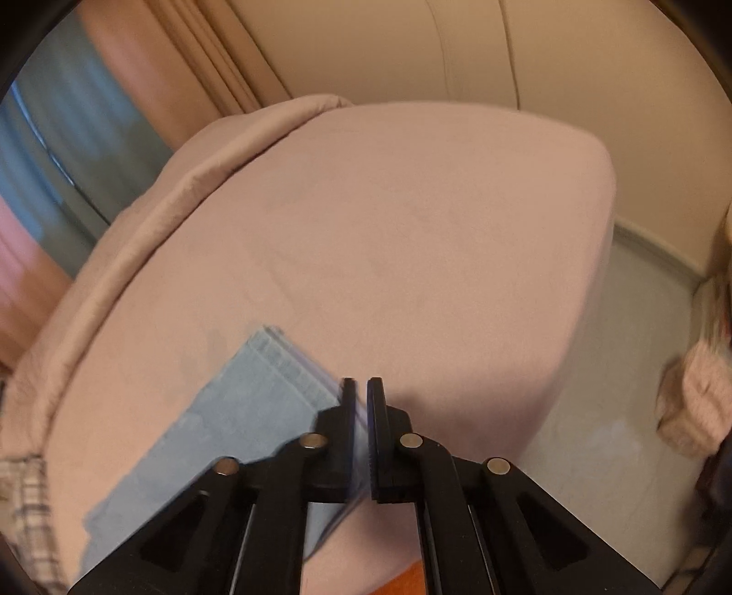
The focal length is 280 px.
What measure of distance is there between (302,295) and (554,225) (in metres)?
0.24

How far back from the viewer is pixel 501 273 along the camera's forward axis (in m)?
0.19

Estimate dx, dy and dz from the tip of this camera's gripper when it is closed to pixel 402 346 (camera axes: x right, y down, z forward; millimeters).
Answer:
(23, -12, 60)

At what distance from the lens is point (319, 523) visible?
13.6 centimetres

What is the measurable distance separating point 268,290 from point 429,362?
0.18 meters

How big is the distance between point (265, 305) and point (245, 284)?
0.06 m

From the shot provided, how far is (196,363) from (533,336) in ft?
1.00

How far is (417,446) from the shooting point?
76 mm

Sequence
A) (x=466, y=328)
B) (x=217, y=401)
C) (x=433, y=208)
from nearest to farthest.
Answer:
(x=466, y=328) < (x=217, y=401) < (x=433, y=208)

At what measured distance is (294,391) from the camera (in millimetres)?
196

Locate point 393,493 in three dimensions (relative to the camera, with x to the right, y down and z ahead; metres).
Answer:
(0.007, 0.051, 0.067)

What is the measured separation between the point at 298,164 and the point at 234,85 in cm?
114.1

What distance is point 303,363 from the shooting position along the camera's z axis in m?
0.21

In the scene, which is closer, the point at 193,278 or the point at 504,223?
the point at 504,223

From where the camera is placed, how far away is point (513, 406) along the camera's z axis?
0.458 ft

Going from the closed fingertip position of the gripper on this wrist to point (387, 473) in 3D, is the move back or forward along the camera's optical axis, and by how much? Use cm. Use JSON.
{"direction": "back", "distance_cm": 5.9}

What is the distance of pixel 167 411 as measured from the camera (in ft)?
0.77

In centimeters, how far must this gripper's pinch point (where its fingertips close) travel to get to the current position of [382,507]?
7.7

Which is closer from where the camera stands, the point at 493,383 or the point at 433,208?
the point at 493,383

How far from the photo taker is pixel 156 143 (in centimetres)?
87.5

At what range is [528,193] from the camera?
0.752ft

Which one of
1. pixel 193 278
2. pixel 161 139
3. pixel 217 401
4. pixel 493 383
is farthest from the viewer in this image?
pixel 161 139

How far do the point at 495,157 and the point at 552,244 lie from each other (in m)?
0.16

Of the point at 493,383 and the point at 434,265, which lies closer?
the point at 493,383

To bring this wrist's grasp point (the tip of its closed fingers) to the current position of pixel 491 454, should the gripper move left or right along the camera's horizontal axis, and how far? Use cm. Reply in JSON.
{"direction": "right", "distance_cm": 6.7}

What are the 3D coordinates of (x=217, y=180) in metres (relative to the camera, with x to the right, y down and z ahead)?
(-0.357, -0.311, 0.556)

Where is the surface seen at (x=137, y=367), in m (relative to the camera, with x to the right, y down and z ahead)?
(-0.333, 0.083, 0.305)
